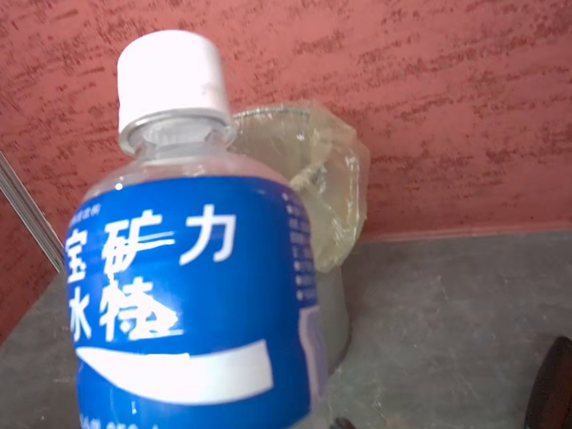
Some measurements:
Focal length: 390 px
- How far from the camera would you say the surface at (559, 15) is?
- about 51.4 cm
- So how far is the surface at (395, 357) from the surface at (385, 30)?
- about 39.4 cm
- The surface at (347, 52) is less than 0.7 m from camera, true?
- yes
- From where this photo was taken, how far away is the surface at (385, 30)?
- about 53.7 cm
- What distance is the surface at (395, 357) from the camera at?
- about 52.9 cm
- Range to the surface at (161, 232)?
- about 7.0 cm
